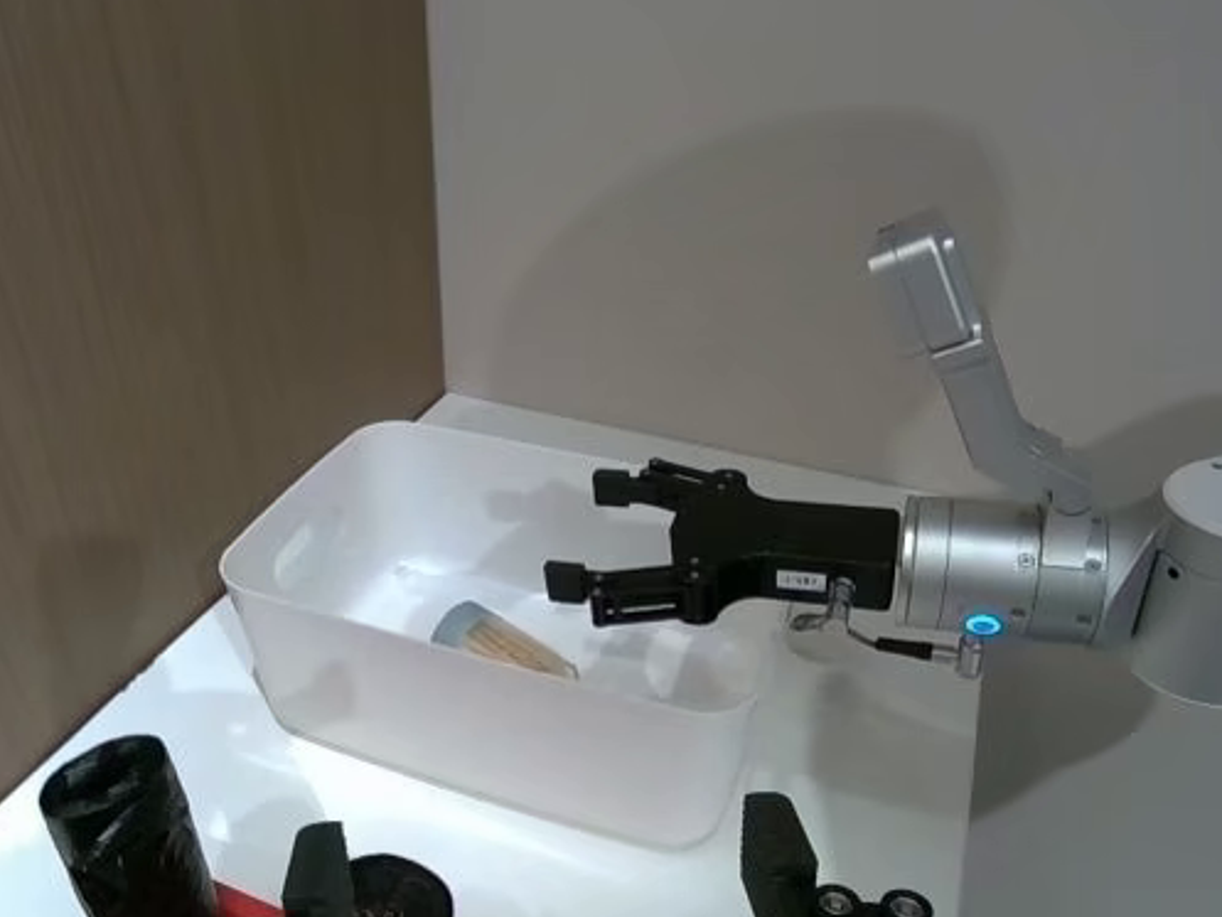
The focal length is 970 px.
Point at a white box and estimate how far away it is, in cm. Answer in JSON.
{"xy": [416, 522], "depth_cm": 69.4}
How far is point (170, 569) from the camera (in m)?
0.641
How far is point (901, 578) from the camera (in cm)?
39.8
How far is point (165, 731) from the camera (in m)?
0.589
